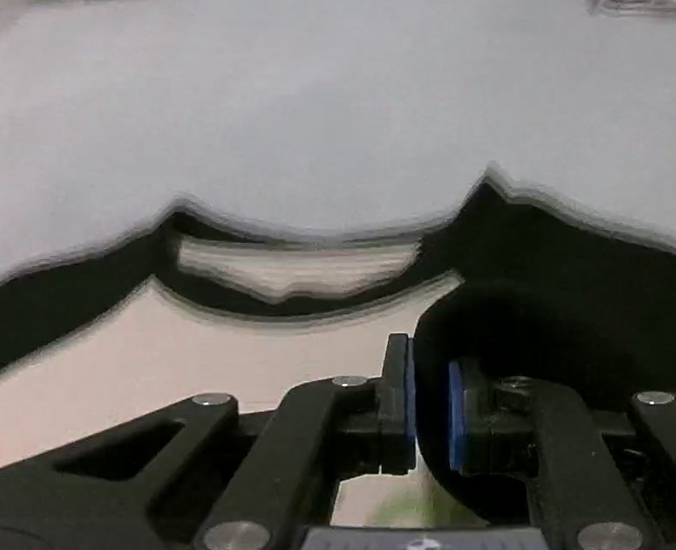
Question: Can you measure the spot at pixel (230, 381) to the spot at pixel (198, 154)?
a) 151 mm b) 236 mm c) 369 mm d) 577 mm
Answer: b)

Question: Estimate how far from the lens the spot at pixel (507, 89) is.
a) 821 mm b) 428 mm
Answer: b)

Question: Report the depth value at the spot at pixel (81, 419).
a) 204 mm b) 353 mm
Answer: a)

